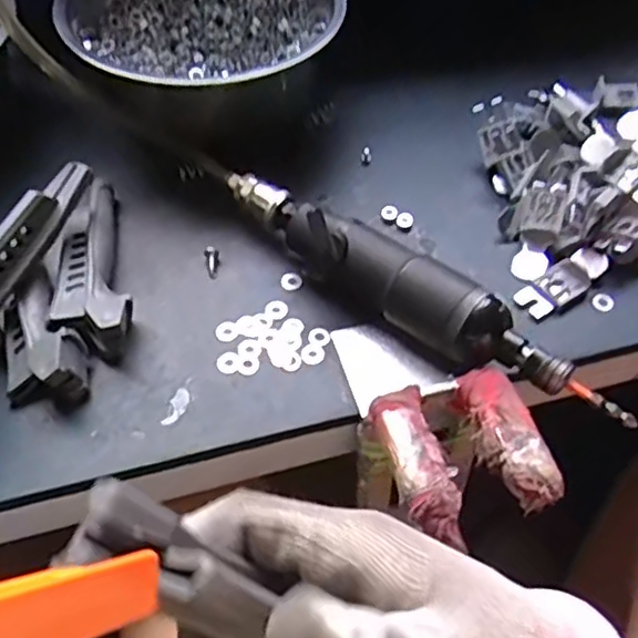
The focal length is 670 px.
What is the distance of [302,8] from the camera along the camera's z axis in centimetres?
52.0

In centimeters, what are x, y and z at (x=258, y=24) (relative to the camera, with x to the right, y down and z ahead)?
(-4.5, -21.7, 53.6)

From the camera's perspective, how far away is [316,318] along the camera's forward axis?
0.393 meters

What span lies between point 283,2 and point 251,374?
12.12 inches

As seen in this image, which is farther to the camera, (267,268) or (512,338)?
(267,268)

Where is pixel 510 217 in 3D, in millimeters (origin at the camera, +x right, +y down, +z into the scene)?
(121, -63, 435)

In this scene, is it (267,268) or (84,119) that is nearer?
(267,268)

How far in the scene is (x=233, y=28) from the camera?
0.537 meters

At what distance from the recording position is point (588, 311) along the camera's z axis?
1.316ft

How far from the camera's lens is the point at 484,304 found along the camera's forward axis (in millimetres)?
345

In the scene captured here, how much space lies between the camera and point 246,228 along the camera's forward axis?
44.3 centimetres

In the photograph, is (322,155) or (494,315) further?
(322,155)

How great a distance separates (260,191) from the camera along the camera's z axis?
422 millimetres

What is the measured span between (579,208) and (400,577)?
0.323 m

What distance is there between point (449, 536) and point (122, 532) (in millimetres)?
173

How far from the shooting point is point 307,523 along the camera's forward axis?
0.603 feet

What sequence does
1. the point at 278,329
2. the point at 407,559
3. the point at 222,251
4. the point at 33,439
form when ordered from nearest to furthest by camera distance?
the point at 407,559 < the point at 33,439 < the point at 278,329 < the point at 222,251

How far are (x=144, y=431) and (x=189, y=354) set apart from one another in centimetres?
5.3

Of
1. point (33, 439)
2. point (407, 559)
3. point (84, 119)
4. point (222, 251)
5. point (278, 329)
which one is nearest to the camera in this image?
point (407, 559)

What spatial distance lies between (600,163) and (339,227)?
0.591 feet

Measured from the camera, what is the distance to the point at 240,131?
45.7 cm

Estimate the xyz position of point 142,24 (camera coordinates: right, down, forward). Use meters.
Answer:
(-0.127, -0.208, 0.514)
